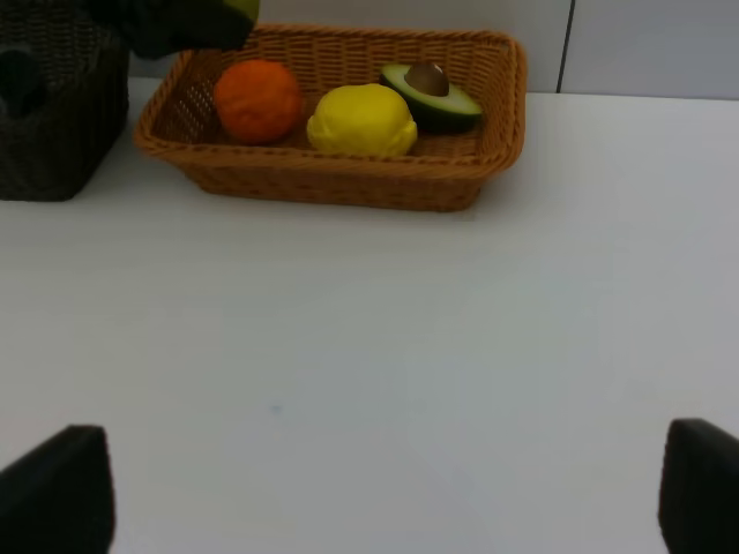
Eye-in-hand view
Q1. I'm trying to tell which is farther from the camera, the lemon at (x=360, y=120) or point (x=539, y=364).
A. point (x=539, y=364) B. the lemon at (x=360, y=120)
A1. B

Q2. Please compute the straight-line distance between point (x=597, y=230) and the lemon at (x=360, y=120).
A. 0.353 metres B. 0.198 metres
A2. B

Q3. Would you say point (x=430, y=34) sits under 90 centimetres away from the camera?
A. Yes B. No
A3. A

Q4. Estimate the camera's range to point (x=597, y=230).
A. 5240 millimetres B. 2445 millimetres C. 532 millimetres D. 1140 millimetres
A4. C

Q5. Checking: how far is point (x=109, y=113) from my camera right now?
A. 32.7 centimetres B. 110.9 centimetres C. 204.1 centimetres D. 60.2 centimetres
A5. D

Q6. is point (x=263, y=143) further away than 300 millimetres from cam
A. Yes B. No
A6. A

